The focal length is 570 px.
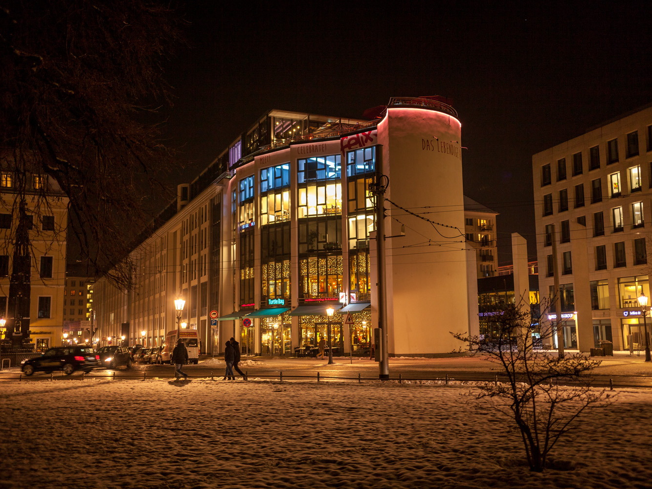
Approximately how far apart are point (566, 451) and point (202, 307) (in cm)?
6369

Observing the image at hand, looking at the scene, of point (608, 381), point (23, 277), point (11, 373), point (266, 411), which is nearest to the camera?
point (23, 277)

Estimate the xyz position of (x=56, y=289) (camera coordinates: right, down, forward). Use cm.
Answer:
(-2689, 447, 5740)

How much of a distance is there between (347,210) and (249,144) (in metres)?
19.2

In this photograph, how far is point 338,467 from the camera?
7.51 meters

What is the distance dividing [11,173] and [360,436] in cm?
660

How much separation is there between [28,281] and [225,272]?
48395mm

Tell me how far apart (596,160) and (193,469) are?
2212 inches

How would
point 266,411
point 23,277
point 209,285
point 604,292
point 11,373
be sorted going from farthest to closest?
1. point 209,285
2. point 604,292
3. point 11,373
4. point 266,411
5. point 23,277

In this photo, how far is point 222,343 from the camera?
61.8 metres

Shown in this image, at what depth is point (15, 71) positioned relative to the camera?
236 inches

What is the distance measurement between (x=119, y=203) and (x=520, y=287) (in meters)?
43.3

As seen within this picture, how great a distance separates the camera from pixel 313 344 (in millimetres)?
50949

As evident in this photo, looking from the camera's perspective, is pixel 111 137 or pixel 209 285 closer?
pixel 111 137

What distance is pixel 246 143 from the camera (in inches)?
2582

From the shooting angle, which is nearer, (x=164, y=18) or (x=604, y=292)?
(x=164, y=18)

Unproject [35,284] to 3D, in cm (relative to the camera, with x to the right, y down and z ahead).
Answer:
(-2843, 396, 5642)

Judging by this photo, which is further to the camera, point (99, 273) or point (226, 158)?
point (226, 158)

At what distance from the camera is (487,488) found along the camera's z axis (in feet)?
20.4

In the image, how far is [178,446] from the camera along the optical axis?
9154 mm

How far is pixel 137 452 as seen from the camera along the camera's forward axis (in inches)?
343

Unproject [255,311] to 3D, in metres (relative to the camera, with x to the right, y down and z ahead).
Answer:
(-6.88, 6.54, 55.69)

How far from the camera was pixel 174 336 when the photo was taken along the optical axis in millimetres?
46613
